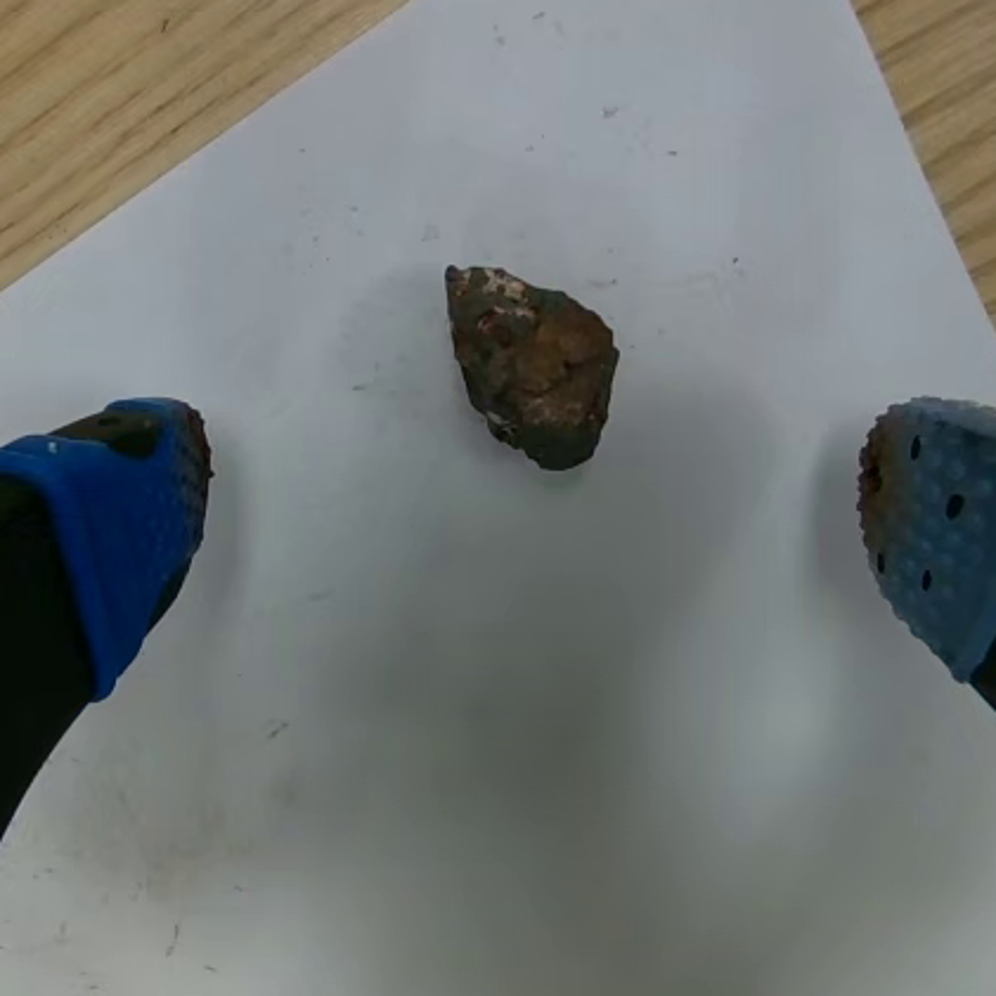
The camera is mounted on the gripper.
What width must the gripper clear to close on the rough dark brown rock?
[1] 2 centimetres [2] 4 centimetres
1
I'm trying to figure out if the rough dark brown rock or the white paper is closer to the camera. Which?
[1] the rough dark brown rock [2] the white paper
1
